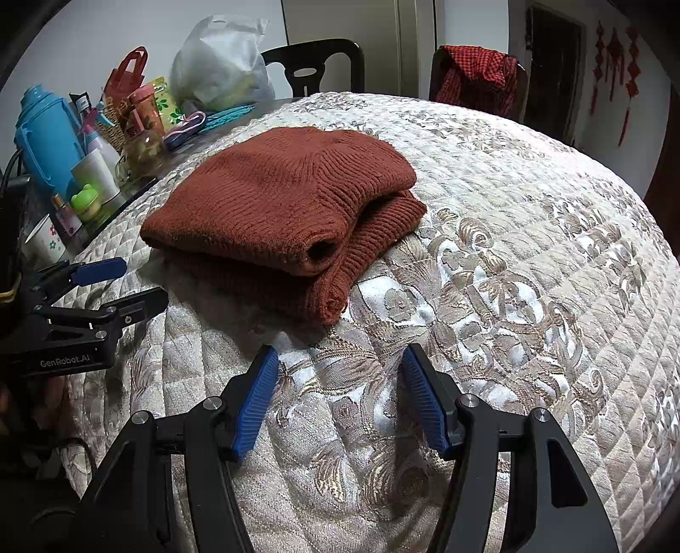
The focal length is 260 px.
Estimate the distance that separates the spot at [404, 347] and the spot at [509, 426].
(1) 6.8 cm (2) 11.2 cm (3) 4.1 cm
(1) 6.8 cm
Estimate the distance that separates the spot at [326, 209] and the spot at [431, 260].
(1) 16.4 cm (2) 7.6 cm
(2) 7.6 cm
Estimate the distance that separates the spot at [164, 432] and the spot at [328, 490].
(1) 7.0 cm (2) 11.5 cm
(1) 7.0 cm
